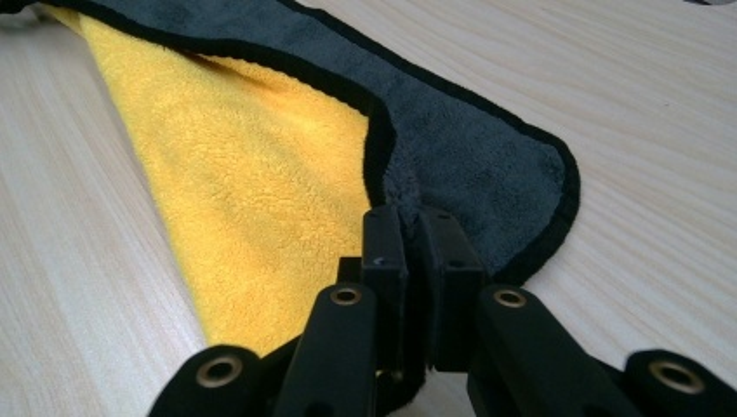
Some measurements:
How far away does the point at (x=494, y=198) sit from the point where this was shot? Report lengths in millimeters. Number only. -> 169
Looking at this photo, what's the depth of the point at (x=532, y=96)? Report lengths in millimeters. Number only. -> 208
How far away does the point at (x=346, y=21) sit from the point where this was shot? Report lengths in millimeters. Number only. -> 257
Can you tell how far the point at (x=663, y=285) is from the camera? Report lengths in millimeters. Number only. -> 148
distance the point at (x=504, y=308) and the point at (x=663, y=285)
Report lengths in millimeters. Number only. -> 125
